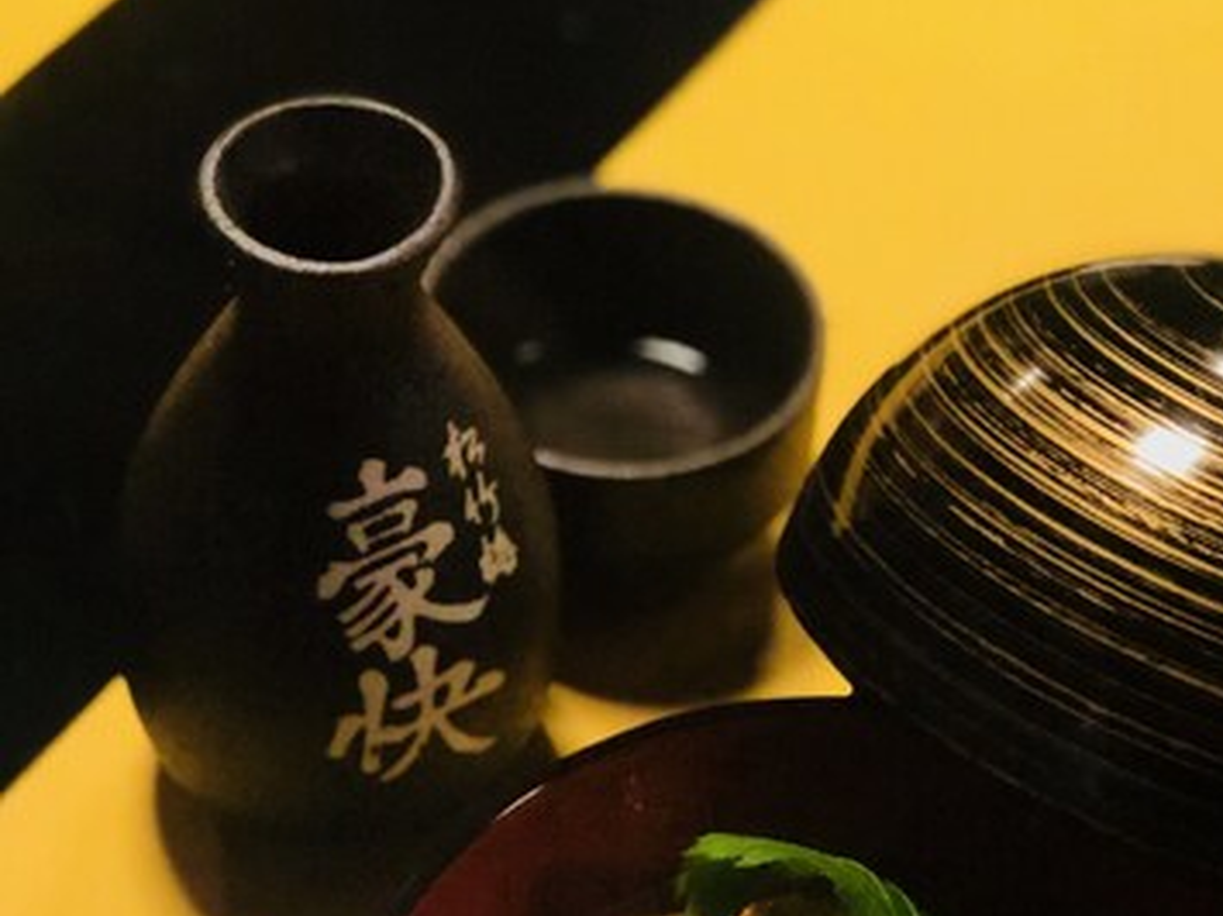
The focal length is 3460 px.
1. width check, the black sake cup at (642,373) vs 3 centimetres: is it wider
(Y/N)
Y
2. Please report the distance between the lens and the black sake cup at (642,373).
About 54.6 centimetres
